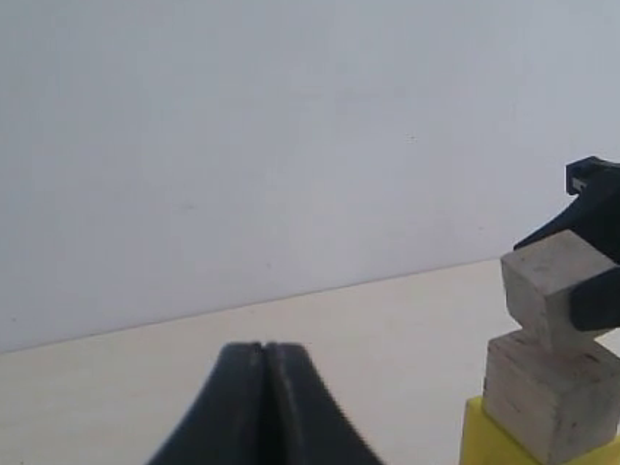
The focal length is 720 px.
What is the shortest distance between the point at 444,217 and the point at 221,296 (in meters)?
0.255

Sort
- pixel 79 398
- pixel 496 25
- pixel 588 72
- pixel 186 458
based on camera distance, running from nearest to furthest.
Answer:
pixel 186 458, pixel 79 398, pixel 496 25, pixel 588 72

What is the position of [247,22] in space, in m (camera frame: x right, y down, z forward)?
(-0.054, -0.182, 0.615)

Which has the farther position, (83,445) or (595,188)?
(83,445)

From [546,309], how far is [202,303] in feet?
1.476

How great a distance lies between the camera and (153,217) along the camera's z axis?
670 millimetres

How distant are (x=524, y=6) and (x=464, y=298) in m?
0.298

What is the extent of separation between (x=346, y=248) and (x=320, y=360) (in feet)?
0.448

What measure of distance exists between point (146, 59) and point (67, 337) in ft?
0.941

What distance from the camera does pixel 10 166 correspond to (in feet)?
1.973

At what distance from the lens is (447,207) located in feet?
2.573

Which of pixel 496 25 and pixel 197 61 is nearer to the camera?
pixel 197 61

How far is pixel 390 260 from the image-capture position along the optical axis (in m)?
0.791

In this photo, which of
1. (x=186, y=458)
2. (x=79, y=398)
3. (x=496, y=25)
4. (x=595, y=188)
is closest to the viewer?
(x=186, y=458)

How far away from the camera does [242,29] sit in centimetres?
61.7

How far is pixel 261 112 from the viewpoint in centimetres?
65.9

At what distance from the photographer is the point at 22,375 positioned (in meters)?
0.651

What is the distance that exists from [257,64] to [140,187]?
6.09 inches

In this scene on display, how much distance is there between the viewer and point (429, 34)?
0.682m

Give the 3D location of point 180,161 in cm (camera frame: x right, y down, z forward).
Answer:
(-12.0, -6.6, 65.3)

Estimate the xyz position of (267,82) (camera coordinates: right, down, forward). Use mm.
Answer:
(-38, -137, 647)

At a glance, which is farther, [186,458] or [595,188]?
[595,188]

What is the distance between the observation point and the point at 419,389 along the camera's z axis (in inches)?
25.43
